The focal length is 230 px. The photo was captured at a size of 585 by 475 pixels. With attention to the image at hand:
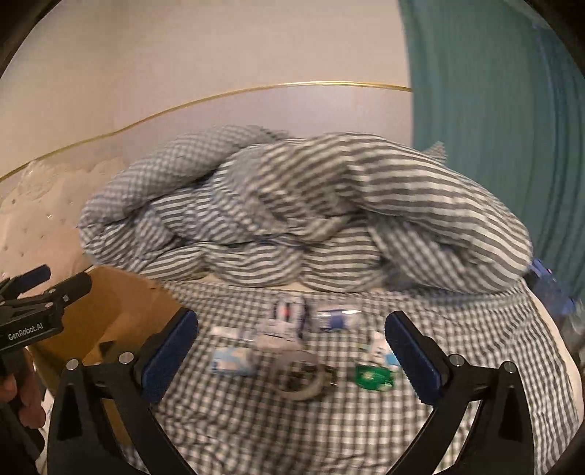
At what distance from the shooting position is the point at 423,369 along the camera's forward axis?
67mm

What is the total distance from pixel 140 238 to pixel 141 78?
4.702 ft

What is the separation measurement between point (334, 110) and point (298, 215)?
37.54 inches

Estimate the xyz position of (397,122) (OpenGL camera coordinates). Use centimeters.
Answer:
(59.9, 69.9, -104.4)

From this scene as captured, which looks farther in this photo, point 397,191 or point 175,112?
point 175,112

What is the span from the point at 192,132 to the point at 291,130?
79.4 cm

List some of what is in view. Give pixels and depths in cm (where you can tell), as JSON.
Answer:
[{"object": "light blue tissue pack", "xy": [232, 361], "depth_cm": 33.6}, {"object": "small carton", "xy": [287, 314], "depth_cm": 38.3}, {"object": "clear tape roll", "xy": [299, 378]}]

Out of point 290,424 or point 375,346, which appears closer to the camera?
point 290,424

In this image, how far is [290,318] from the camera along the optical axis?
1.248ft

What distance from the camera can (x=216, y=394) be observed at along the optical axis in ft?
0.972

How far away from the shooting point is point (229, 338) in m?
0.406

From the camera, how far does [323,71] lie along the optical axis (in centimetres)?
96.3

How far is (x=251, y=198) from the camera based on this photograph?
0.443m

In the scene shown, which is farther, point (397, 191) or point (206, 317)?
point (206, 317)

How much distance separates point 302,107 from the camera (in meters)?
1.087

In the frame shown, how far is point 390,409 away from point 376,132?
1.270 metres

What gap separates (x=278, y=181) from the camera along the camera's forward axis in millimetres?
415

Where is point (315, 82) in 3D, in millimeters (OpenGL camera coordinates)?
(126, 896, -1000)
